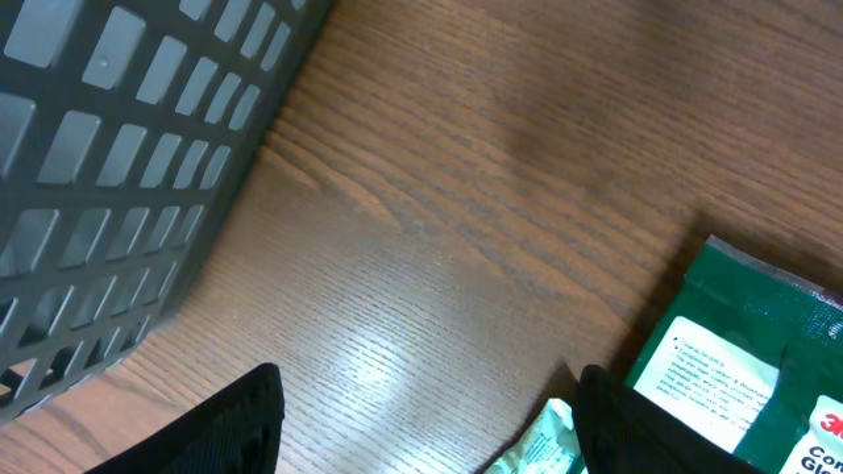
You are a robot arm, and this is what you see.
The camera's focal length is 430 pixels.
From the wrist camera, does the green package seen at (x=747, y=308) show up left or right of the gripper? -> Right for the green package seen at (x=747, y=308).
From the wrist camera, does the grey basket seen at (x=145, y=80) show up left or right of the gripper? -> Left for the grey basket seen at (x=145, y=80).
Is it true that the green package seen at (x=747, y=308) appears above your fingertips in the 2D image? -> Yes.
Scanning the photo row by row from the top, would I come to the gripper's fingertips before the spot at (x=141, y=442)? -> Yes.
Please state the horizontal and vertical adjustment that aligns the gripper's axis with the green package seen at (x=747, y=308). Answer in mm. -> Move 163 millimeters to the right and 54 millimeters down.
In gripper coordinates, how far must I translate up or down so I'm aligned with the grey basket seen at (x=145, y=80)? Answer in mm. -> For the arm to point straight at the grey basket seen at (x=145, y=80), its up/down shift in the tool frame is 55 millimeters up.
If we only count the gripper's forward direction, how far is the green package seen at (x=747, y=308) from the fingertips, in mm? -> 105 millimeters.
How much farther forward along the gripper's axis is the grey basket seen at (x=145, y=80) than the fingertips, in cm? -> Approximately 9 centimeters.
